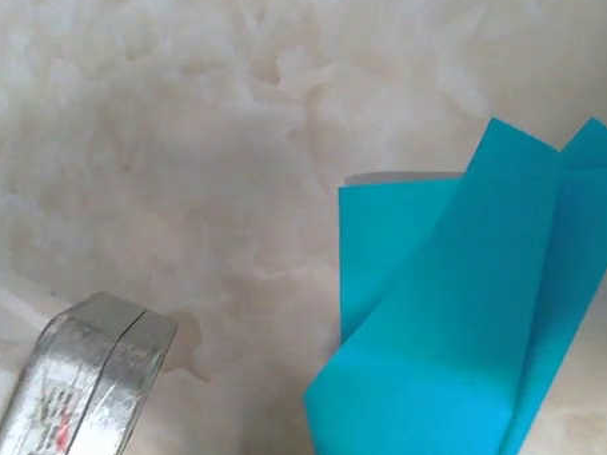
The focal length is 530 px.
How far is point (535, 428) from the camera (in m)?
0.128
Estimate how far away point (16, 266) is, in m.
0.293
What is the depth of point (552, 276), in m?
0.118
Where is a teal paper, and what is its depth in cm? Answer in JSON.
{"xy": [468, 283], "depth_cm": 12.5}
